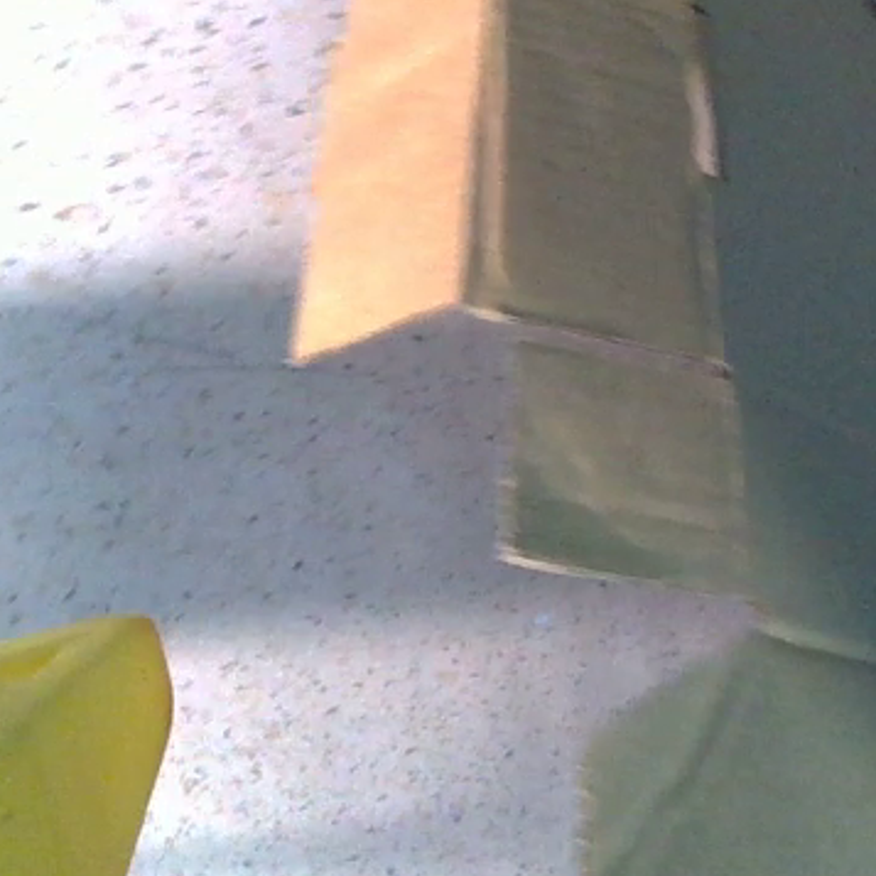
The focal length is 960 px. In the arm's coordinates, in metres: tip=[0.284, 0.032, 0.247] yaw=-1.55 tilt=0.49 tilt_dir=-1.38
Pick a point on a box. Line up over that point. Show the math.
Box: at (725, 276)
Going straight down, the gripper lands at: (179, 167)
Offset right in the image ≈ 0.104 m
Offset up in the image ≈ -0.010 m
Image right, in the arm's axes = (cos(yaw), sin(yaw)) = (cos(-1.55), sin(-1.55)) = (0.021, -1.000)
Image up, in the arm's axes = (-sin(yaw), cos(yaw)) = (1.000, 0.021)
Move = offset right · image right + offset up · image up = 0.104 · (0.021, -1.000) + (-0.010) · (1.000, 0.021) = (-0.008, -0.104) m
New position = tip + move = (0.284, 0.032) + (-0.008, -0.104) = (0.276, -0.072) m
Distance to move = √((-0.008)² + (-0.104)²) = 0.104 m
Lined up to begin with (within 0.02 m)? 0.104 ≥ 0.02, so no
